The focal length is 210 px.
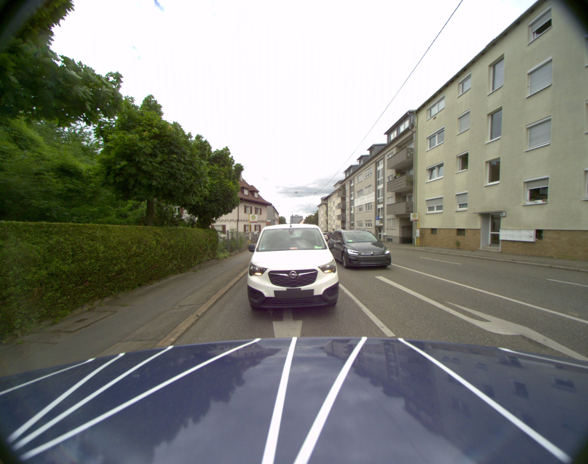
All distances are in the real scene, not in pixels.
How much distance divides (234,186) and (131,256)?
7.05 metres

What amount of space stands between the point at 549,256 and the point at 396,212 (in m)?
13.3

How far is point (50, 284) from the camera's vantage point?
10.4 ft

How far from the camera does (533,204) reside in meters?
10.9

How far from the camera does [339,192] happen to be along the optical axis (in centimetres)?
4873

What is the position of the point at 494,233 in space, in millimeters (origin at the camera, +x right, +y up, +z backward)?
(13633, 56, -14136)

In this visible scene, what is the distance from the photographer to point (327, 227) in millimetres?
67329

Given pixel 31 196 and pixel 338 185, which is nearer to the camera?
pixel 31 196

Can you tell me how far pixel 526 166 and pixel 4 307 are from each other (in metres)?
19.0

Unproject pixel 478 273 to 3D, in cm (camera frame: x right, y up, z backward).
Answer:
(682, -147, -769)

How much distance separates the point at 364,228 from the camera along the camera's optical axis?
35.6 metres

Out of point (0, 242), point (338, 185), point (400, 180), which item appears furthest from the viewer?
point (338, 185)

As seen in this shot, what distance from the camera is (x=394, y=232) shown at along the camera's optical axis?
25489mm

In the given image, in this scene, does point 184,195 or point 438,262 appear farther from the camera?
point 438,262

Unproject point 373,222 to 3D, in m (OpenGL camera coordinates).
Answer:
(12.07, 1.83, -31.90)

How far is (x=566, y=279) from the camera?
6810 mm

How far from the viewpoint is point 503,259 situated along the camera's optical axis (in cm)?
1137

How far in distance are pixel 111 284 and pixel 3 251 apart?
1.81 meters

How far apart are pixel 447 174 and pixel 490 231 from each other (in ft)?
18.3

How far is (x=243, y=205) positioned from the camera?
3012 centimetres

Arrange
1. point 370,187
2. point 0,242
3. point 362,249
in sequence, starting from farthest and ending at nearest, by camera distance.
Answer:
point 370,187
point 362,249
point 0,242

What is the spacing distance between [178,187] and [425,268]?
985 centimetres

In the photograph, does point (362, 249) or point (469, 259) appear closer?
point (362, 249)
